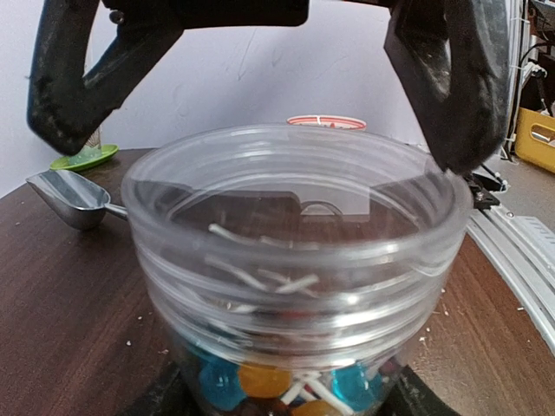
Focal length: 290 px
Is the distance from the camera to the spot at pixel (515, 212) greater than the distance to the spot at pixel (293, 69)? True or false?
false
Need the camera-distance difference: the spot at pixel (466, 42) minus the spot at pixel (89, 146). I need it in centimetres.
-41.6 cm
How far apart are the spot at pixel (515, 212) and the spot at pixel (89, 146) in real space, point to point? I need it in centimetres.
69.8 cm
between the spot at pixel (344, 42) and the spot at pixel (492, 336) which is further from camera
the spot at pixel (344, 42)
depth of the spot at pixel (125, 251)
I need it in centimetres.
23.2 cm
